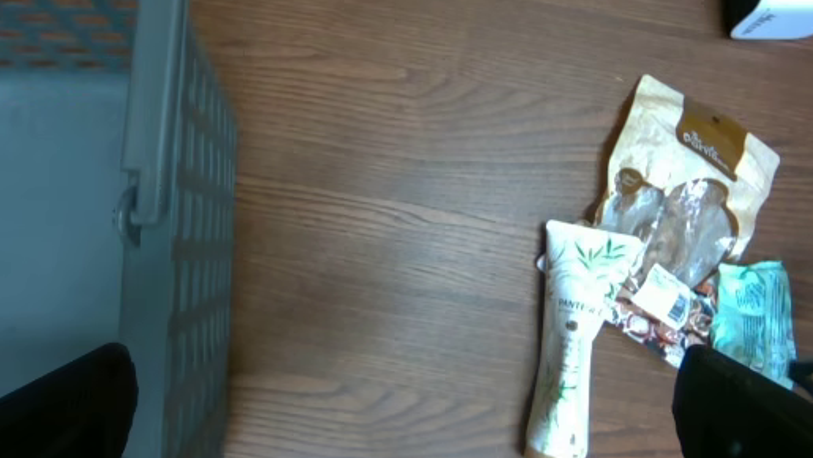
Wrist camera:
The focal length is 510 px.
<question>Which way, right or left, is the correct direction to pan the camera to centre the green packet at pixel (750, 330)? Answer in JSON.</question>
<answer>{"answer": "right"}</answer>
<question>Would you be wrong to say the basket at pixel (63, 133) is in neither the centre nor the left of the picture? Answer in JSON.</question>
<answer>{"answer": "yes"}</answer>
<question>If objects were handed over in order from the top of the image to the bottom, which of the green packet at pixel (750, 330) or the tube would be handed over first? Answer in JSON.</question>
<answer>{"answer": "the tube"}</answer>
<question>In a left-right flipped copy of this picture, which side would the green packet at pixel (750, 330) be on relative to the tube, right or left? Answer in JSON.</question>
<answer>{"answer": "left"}</answer>
<question>For a grab at the centre of this view, which way should the robot correct to get the basket at pixel (63, 133), left or right? Answer in JSON.</question>
<answer>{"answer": "left"}</answer>
<question>If pixel rows were numbered from the bottom of the photo upward, which of the tube or the green packet at pixel (750, 330) would sit on a lower-numbered row? Answer in JSON.</question>
<answer>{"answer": "the green packet"}</answer>
